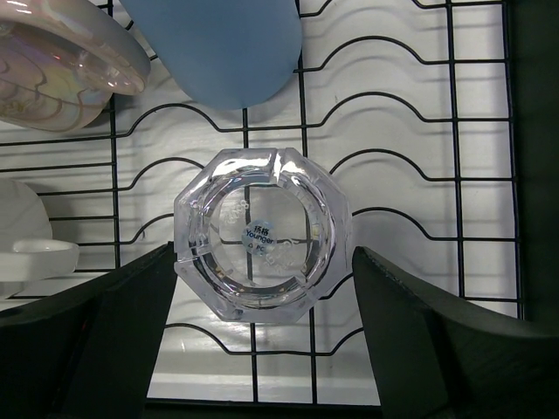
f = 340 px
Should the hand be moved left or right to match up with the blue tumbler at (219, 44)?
left
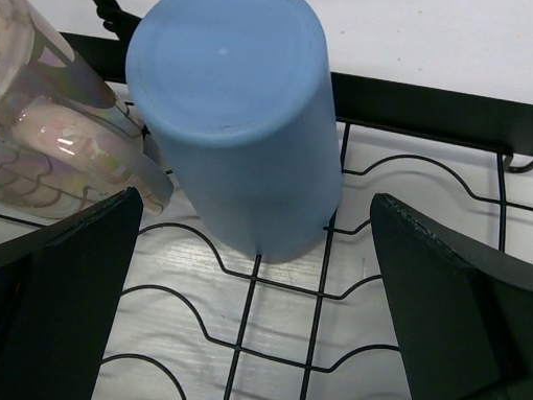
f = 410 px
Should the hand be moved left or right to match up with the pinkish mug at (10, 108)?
left
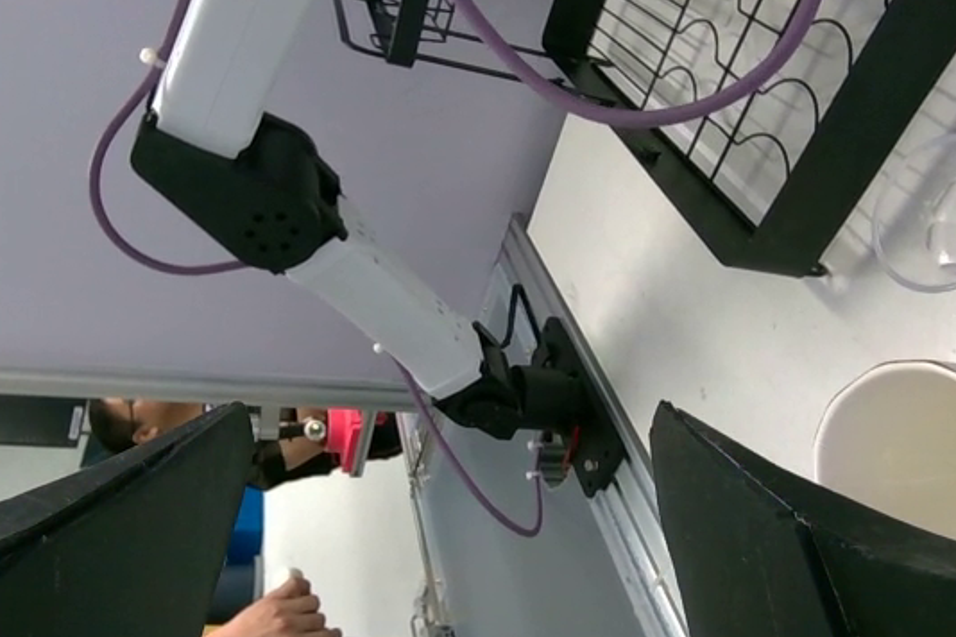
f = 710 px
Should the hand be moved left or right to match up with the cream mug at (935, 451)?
right
